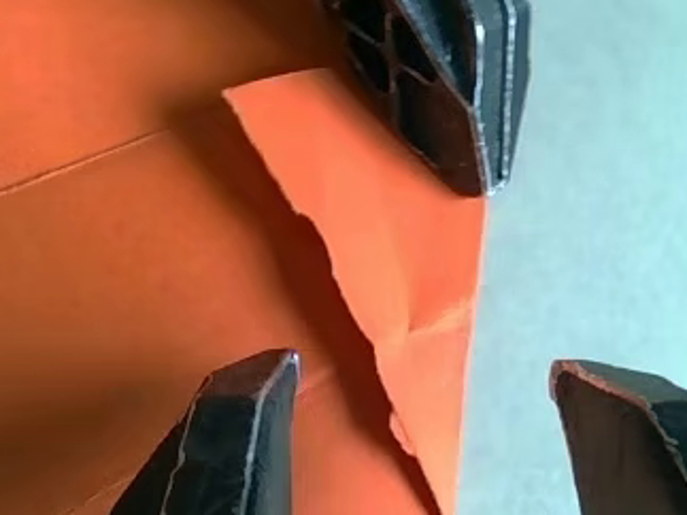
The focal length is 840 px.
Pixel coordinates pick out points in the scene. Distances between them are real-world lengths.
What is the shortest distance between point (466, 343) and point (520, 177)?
35 millimetres

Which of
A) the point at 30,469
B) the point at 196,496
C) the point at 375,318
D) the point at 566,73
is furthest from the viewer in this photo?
the point at 566,73

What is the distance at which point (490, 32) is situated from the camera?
126 millimetres

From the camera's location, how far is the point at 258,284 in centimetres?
12.7

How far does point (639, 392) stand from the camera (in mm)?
82

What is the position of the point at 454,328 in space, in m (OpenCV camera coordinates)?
(0.018, 0.012, 0.134)

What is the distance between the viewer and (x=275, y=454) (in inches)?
3.16

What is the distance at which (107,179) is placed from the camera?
0.125m

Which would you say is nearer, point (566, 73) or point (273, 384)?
point (273, 384)

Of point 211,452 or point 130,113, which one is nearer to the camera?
point 211,452

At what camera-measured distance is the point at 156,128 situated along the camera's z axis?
131 mm

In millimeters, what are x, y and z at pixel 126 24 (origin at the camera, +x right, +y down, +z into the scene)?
(-35, -37, 136)

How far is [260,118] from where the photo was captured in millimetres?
131

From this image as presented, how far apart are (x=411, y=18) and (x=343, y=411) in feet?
0.193

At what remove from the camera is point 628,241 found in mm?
156

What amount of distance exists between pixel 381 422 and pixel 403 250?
0.093 feet

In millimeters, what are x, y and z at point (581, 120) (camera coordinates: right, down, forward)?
(47, -27, 162)

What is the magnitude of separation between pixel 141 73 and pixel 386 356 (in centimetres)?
5.9

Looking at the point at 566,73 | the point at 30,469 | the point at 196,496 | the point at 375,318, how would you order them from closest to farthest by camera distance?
the point at 196,496 < the point at 30,469 < the point at 375,318 < the point at 566,73

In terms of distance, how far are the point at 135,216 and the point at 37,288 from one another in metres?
0.018

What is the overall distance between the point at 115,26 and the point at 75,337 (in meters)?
0.052

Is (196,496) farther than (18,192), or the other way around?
(18,192)

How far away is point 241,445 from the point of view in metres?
0.074
